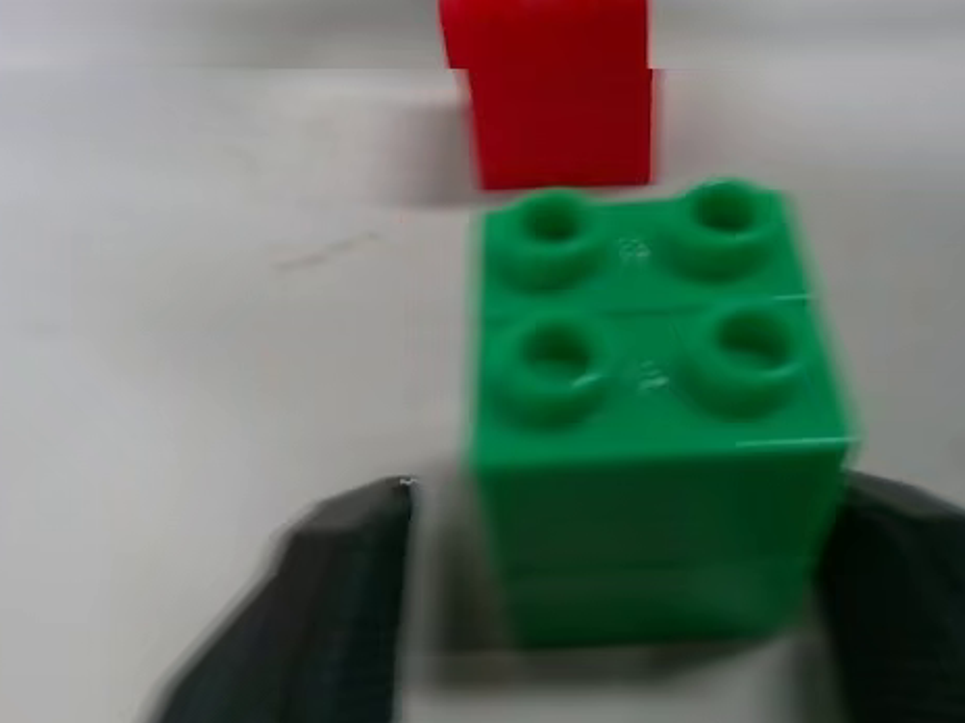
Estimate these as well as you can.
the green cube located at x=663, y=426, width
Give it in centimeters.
3.3 cm
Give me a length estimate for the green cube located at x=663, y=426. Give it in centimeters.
4.8 cm
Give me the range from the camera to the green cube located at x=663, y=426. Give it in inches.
2.8 in
